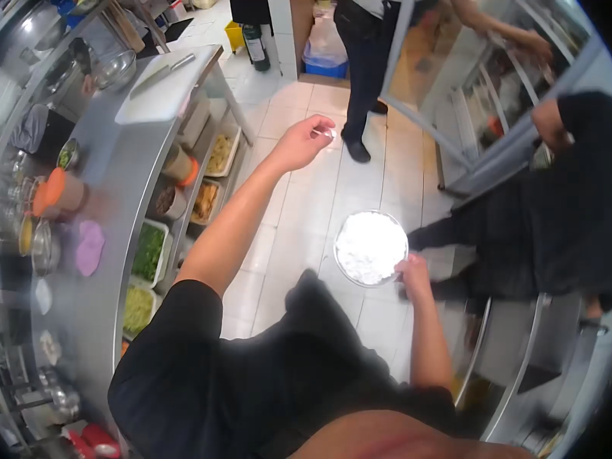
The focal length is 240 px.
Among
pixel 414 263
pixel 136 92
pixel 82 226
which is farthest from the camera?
pixel 136 92

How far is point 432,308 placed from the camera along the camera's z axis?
40.2 centimetres

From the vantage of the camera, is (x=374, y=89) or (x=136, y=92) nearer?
(x=136, y=92)

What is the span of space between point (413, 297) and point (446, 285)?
98.9 centimetres

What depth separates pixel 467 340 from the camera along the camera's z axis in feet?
3.44

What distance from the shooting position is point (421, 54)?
5.119 feet

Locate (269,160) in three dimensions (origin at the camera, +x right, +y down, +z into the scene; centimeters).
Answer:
(-5.9, -11.1, 36.3)

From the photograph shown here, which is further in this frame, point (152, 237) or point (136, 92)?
point (152, 237)

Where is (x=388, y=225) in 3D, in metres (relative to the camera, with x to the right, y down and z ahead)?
(0.186, -0.008, 0.504)

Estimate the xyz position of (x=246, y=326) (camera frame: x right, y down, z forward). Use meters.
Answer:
(-0.336, 0.566, 1.255)

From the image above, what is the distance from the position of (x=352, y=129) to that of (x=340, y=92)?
48.9cm

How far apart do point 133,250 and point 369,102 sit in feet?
4.18

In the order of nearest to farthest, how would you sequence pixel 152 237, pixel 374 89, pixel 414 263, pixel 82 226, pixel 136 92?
pixel 414 263 < pixel 82 226 < pixel 136 92 < pixel 152 237 < pixel 374 89

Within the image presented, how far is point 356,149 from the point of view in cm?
143.3

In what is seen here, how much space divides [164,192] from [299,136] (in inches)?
31.60

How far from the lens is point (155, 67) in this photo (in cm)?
64.4

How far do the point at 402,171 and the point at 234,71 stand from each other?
5.349 feet

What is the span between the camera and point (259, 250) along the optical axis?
1.39 metres

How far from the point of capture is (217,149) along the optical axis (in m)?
1.30

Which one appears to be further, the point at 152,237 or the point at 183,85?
the point at 152,237

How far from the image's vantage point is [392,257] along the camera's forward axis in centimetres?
49.8

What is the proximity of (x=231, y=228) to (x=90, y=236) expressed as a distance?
0.59 m

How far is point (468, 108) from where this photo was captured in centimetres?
103.2
